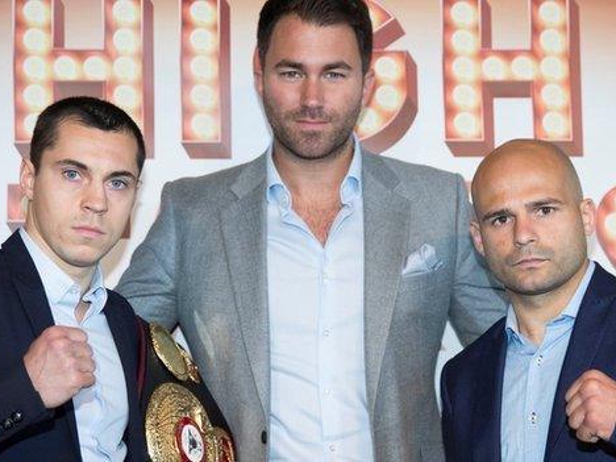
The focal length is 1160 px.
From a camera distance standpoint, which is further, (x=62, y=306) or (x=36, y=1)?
(x=36, y=1)

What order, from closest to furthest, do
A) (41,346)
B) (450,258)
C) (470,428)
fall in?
(41,346)
(470,428)
(450,258)

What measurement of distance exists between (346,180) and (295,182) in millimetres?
162

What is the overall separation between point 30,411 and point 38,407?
0.02 m

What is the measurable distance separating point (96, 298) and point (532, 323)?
112 centimetres

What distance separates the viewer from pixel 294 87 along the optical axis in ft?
11.4

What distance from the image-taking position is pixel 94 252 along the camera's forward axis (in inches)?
110

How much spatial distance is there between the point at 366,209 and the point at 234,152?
0.68m

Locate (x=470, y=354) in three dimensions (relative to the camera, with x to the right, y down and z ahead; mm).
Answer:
(456, 347, 3245)

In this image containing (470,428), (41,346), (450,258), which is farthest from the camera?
(450,258)

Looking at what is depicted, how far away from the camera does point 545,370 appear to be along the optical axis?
9.66ft

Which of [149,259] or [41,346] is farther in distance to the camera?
[149,259]

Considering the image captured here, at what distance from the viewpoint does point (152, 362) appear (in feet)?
9.78

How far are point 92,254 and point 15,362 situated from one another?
0.36 meters

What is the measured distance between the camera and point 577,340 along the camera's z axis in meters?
2.86

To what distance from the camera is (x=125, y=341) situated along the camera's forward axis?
2.92 m

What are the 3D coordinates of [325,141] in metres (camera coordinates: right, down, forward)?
(0.05, -0.27, 3.48)

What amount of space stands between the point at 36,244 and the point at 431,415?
1.38m

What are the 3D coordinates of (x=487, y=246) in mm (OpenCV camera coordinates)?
(470, 41, 3030)

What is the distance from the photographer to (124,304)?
307 cm

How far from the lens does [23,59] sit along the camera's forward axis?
4.06m

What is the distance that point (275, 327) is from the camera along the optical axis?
348cm

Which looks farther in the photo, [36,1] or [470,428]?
[36,1]
